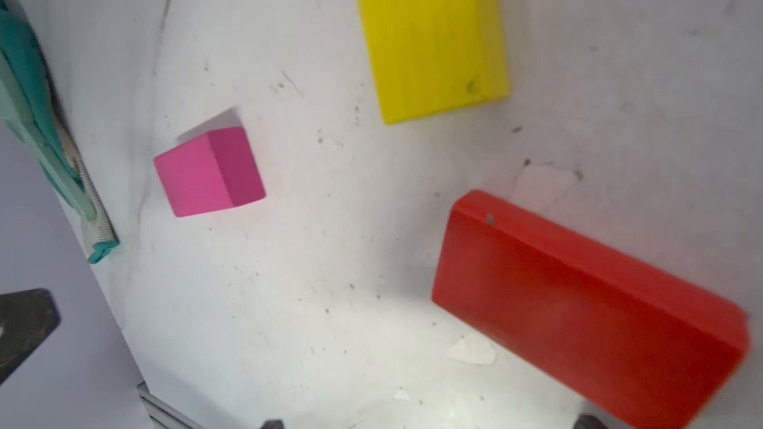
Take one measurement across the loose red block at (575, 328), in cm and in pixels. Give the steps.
Physical size ≈ 3.1 cm
Opposite edges: (552, 376), (615, 250)
Size in the image = sqrt((615 - 552)^2 + (376 - 250)^2) = 141 px
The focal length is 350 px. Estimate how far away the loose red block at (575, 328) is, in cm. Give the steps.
Distance = focal length * physical size / size in the image = 350 * 3.1 / 141 = 7.7 cm
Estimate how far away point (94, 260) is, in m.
0.325
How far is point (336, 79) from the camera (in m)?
0.110
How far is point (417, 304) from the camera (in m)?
0.122
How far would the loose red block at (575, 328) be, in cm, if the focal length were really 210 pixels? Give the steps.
Distance = focal length * physical size / size in the image = 210 * 3.1 / 141 = 4.6 cm
